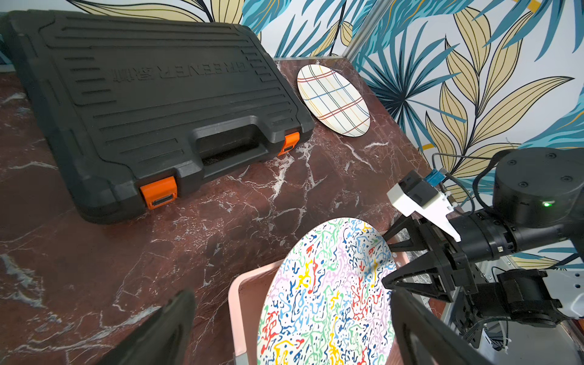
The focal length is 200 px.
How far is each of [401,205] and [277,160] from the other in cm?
25.0

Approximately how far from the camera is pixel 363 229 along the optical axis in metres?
0.315

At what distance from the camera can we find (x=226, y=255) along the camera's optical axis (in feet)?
1.003

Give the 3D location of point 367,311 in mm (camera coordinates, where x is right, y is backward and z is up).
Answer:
(119, -321, -190)

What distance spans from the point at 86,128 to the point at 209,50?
0.743 feet

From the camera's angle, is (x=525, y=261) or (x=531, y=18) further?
(x=525, y=261)

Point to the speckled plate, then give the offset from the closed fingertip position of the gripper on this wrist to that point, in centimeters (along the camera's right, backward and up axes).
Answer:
(325, 300), offset (4.7, -18.4, -10.2)

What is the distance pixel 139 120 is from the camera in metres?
0.255

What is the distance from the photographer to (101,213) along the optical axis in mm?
215

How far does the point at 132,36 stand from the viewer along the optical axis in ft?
0.997

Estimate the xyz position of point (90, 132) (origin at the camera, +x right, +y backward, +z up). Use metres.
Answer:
(-0.222, -0.225, 0.051)

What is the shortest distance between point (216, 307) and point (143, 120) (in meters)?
0.246

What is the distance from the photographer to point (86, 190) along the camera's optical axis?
0.670ft

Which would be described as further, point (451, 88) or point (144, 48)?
point (451, 88)

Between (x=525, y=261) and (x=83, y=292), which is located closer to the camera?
(x=83, y=292)

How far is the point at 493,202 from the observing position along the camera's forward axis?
24.4cm

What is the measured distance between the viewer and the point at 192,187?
11.22 inches

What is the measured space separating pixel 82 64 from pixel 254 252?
322mm
